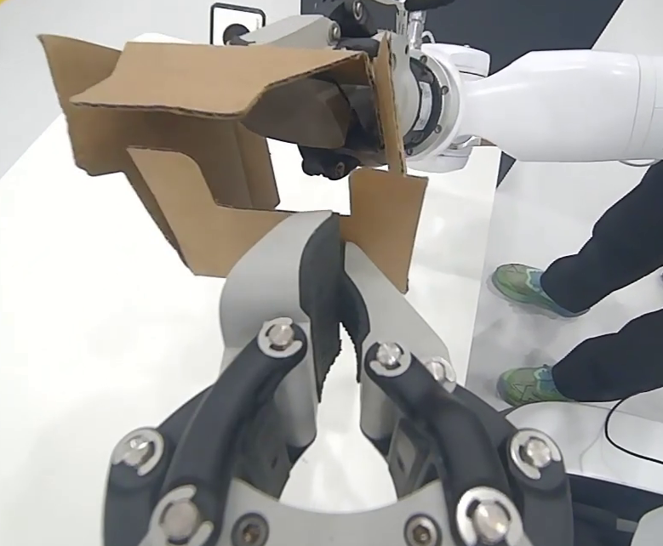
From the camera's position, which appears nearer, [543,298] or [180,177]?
[180,177]

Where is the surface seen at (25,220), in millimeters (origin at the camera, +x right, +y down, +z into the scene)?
(-358, -61, 468)

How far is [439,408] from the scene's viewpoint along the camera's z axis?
0.258 ft

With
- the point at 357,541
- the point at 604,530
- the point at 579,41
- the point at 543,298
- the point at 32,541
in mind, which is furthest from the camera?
the point at 543,298

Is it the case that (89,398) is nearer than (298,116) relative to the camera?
No

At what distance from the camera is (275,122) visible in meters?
0.175

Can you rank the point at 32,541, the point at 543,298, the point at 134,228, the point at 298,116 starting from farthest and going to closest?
the point at 543,298 → the point at 134,228 → the point at 32,541 → the point at 298,116

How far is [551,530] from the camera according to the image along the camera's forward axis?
6.3 centimetres

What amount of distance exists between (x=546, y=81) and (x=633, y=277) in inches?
31.96

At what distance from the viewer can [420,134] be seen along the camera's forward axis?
0.261 meters

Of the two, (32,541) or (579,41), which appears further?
(579,41)

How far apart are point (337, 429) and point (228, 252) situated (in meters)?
0.294

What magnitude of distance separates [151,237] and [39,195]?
15.4cm

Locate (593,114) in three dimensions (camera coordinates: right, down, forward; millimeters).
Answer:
(183, -110, 269)

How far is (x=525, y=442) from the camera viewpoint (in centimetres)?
7.3

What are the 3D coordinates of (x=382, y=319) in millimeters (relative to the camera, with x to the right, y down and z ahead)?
(13, 11, 102)

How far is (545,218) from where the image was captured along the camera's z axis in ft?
4.486

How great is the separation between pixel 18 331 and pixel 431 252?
1.492ft

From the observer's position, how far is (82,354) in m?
0.412

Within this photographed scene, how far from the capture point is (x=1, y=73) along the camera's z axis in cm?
145.6

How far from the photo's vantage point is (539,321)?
1.191 metres

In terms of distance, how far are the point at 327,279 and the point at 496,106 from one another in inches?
9.63

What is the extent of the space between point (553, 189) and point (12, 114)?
76.57 inches
